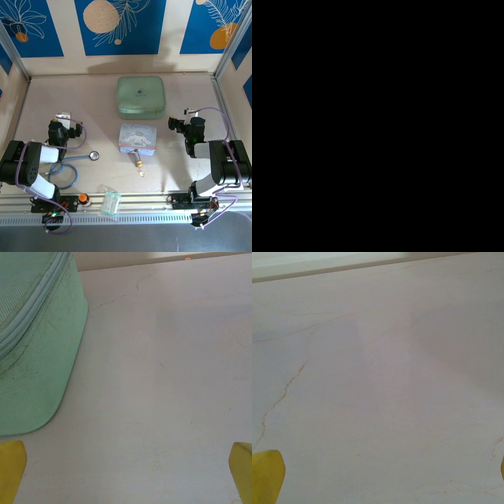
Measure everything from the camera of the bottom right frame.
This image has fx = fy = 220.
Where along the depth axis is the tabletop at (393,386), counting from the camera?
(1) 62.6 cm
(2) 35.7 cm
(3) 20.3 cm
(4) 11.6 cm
3
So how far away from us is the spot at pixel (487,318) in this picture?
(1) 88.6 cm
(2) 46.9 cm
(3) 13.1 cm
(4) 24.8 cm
4
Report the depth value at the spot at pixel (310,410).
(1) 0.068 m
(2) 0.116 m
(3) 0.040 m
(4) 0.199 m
4
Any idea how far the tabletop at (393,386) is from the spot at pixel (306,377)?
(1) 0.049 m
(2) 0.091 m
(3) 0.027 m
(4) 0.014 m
2
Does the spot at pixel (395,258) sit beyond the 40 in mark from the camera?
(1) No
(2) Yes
1
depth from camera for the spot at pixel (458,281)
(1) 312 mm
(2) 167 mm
1
